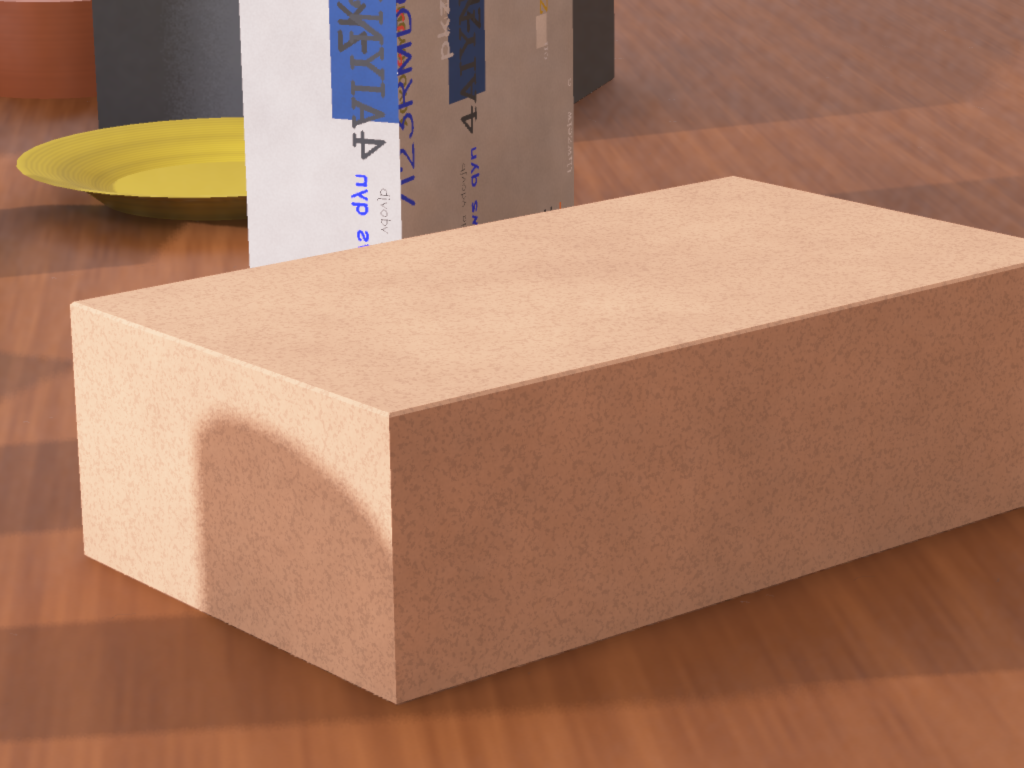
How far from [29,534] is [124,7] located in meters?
0.58

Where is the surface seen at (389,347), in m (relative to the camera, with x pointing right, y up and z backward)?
(-0.029, 0.009, -0.666)

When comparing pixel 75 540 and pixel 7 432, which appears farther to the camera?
pixel 7 432

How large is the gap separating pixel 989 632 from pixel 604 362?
0.12 m

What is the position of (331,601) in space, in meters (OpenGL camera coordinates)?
(-0.041, -0.050, -0.644)

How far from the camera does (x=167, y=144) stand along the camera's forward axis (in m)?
1.22

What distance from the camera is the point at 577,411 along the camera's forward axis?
64.8 centimetres

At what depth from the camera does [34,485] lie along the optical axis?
2.596ft

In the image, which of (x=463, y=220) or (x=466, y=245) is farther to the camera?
(x=463, y=220)

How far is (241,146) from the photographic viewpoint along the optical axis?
122.1 centimetres

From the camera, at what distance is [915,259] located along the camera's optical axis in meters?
0.74

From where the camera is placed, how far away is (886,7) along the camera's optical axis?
5.419 ft

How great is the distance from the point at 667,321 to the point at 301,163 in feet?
0.95

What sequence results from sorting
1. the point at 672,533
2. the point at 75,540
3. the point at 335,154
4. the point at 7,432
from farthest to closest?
the point at 335,154 > the point at 7,432 > the point at 75,540 > the point at 672,533

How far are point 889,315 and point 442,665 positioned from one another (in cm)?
15.5

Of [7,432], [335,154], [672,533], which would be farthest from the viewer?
[335,154]

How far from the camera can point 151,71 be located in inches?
50.90

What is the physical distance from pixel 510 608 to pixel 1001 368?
6.69 inches

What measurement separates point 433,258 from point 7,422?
171 millimetres

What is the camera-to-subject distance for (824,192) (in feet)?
3.79

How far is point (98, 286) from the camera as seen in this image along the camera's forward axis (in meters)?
1.02

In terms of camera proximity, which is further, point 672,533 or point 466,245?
point 466,245

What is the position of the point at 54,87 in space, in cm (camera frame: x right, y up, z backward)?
(-22.7, 14.7, -139.1)
